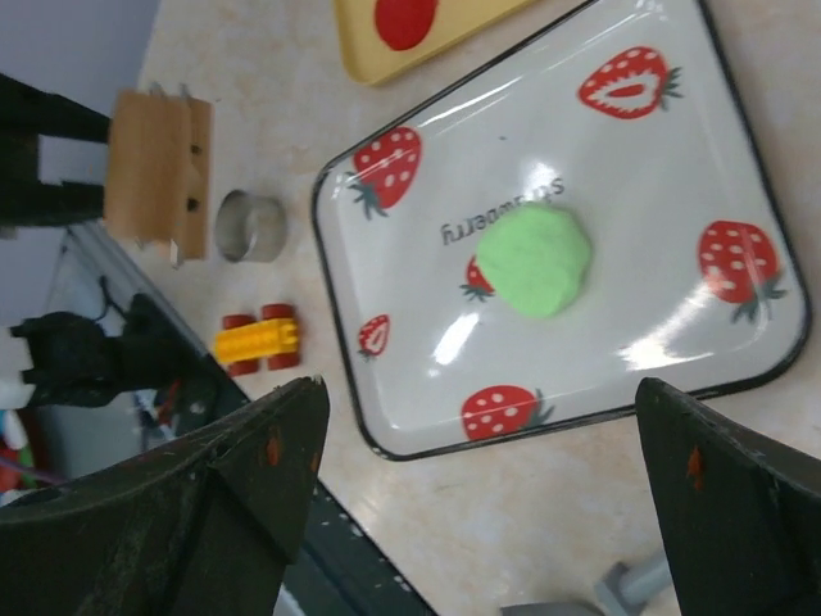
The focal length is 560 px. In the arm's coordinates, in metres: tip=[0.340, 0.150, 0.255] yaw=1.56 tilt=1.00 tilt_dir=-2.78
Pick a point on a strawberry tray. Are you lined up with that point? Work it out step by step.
Strawberry tray: pixel (593, 125)
Where the gripper would land if lowered straight down: (664, 354)
Gap right in the picture ≈ -0.046 m
Gap up in the picture ≈ 0.156 m
Picture right, in the arm's axes = (cos(yaw), sin(yaw)) = (cos(1.56), sin(1.56)) = (0.011, 1.000)
Picture up, in the arm's axes = (-sin(yaw), cos(yaw)) = (-1.000, 0.011)
Move = gap right × picture right + gap up × picture up = -0.046 × (0.011, 1.000) + 0.156 × (-1.000, 0.011) = (-0.157, -0.044) m
Target = tip + move = (0.340, 0.150) + (-0.157, -0.044) = (0.183, 0.106) m
Length of the move = √((-0.157)² + (-0.044)²) = 0.163 m
Lined up (within 0.02 m)? 0.163 ≥ 0.02, so no
